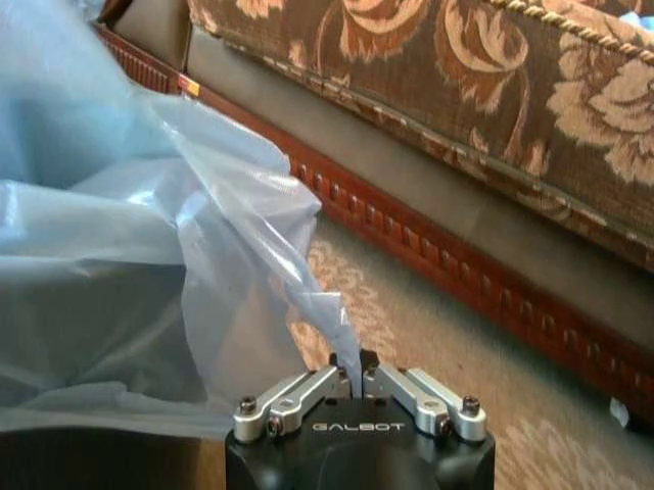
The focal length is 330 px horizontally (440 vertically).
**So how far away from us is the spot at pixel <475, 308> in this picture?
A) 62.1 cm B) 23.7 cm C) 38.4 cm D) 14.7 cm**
A) 62.1 cm

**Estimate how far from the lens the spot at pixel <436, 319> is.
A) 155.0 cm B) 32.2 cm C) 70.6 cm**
C) 70.6 cm

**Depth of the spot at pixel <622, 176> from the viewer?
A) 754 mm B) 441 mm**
B) 441 mm

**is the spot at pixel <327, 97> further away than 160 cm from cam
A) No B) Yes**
A) No

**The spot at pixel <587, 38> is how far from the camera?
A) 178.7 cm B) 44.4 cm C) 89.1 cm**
B) 44.4 cm

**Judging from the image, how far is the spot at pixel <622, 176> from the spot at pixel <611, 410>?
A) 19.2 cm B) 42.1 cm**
B) 42.1 cm

